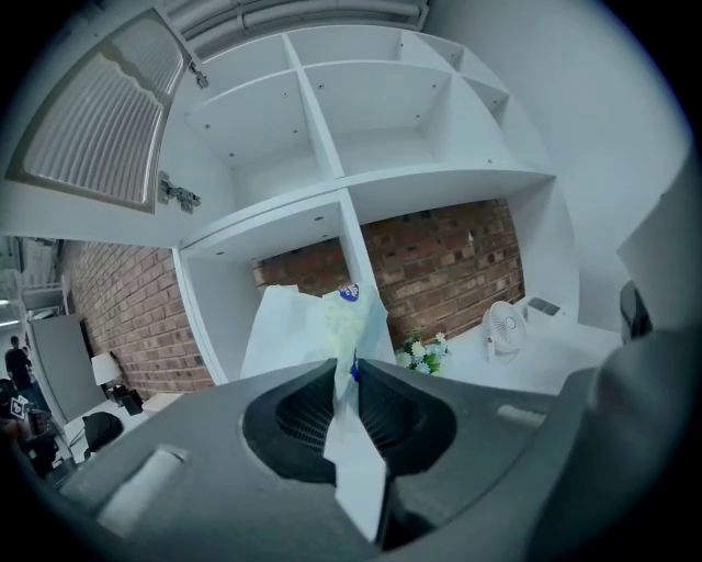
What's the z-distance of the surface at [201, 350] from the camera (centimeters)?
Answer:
approx. 20.4 cm
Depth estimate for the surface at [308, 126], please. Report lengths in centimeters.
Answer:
approx. 32.0 cm
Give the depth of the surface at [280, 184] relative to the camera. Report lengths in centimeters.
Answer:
approx. 43.6 cm
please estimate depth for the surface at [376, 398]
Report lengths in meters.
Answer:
approx. 0.081 m
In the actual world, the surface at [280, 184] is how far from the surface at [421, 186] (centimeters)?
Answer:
approx. 39.3 cm
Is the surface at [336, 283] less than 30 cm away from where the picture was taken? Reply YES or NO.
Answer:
NO
